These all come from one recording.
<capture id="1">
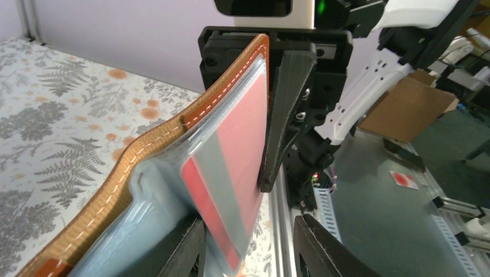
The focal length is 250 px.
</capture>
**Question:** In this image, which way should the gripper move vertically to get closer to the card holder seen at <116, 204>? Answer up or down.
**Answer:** up

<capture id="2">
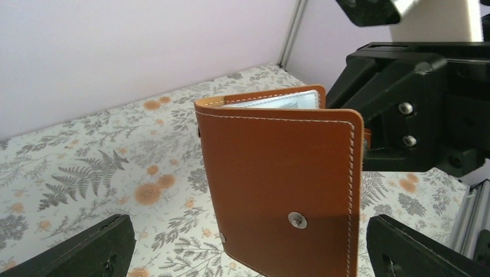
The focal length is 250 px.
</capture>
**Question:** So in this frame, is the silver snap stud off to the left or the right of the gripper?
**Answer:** right

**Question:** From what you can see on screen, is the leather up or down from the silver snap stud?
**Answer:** up

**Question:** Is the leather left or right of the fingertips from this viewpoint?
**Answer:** right

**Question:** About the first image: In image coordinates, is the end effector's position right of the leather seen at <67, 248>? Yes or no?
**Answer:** yes

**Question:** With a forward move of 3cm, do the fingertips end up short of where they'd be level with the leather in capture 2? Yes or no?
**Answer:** no

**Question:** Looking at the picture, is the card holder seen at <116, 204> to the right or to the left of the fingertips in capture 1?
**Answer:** left

